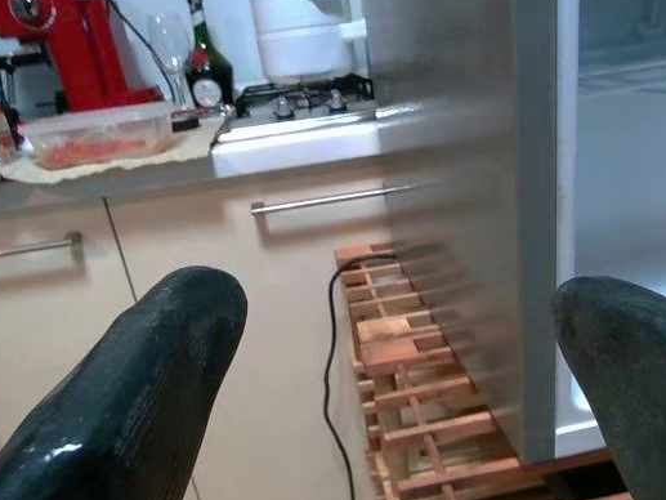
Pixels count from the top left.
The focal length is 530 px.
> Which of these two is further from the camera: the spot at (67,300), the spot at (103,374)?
the spot at (67,300)
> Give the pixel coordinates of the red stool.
not in the image
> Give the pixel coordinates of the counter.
(134,168)
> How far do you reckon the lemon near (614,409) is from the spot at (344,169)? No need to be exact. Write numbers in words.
lemon not visible
